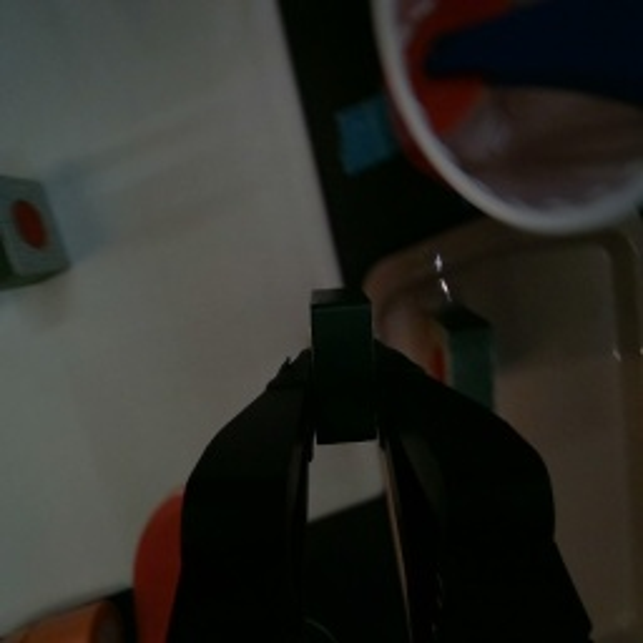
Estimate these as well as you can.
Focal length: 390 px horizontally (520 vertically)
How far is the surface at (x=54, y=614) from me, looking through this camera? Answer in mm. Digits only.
243
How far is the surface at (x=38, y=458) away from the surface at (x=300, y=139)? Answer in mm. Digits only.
205
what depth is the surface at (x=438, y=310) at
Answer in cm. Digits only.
21.3
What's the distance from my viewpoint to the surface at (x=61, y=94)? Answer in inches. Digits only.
7.9
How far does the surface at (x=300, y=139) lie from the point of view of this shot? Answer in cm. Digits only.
20.2
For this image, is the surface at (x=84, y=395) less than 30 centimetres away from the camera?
Yes.
